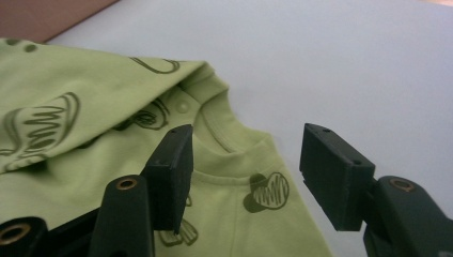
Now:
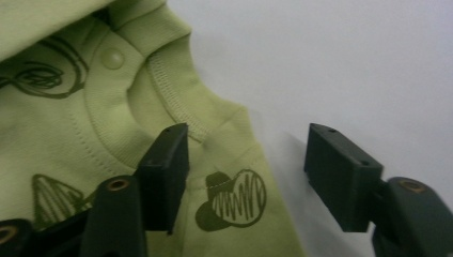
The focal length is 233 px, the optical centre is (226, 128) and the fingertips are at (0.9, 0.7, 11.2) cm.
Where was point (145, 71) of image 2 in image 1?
[200, 114]
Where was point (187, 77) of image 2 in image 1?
[227, 117]
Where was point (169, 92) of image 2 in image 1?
[216, 126]
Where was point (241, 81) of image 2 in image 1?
[264, 117]
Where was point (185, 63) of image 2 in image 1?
[225, 108]
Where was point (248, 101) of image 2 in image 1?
[269, 129]
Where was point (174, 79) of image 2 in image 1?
[218, 118]
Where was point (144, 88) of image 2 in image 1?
[200, 125]
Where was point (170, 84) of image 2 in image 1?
[216, 121]
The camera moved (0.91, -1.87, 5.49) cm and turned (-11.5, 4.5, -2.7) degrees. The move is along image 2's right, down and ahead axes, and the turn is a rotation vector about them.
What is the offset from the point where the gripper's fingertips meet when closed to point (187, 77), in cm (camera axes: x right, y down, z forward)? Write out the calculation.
Match in image 1: (227, 117)
Lens distortion: small
Without the rotation = (227, 117) rotated by (11.5, -4.5, 2.7) degrees = (210, 69)
Shift in x = 210 - 187 = 23 px
Pixels from centre = 210 - 226 = -16 px
Depth = (focal length · move right - pixels from centre · move ahead) / shift = (233 · 0.91 - (-16) · 5.49) / 23 = (212.03 - (-87.84)) / 23 = 299.87 / 23 = 13.0 cm
Right of the camera = (x - centre x) · depth / focal length = (187 - 226) · 13.0 / 233 = -2.2 cm
Down from the camera = (y - centre y) · depth / focal length = (77 - 128) · 13.0 / 233 = -2.8 cm
From the fingertips = (right, down, depth) - fingertips = (-2.2, -2.8, 13.0) - (0.9, 0.7, 11.2) = (-3.1, -3.5, 1.8) cm
Between the fingers? no
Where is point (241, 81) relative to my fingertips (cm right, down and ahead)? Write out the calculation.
Match in image 1: (264, 117)
Lens distortion: small
Without the rotation = (264, 117) rotated by (11.5, -4.5, 2.7) degrees = (248, 71)
Shift in y = 71 - 81 = -10 px
Pixels from centre = 71 - 128 = -57 px
Depth = (focal length · move down - pixels from centre · move ahead) / shift = (233 · (-1.87) - (-57) · 5.49) / (-10) = (-435.71 - (-312.93)) / (-10) = -122.78 / (-10) = 12.3 cm
Right of the camera = (x - centre x) · depth / focal length = (241 - 226) · 12.3 / 233 = 0.8 cm
Down from the camera = (y - centre y) · depth / focal length = (81 - 128) · 12.3 / 233 = -2.5 cm
From the fingertips = (right, down, depth) - fingertips = (0.8, -2.5, 12.3) - (0.9, 0.7, 11.2) = (-0.1, -3.2, 1.1) cm
Between the fingers? no
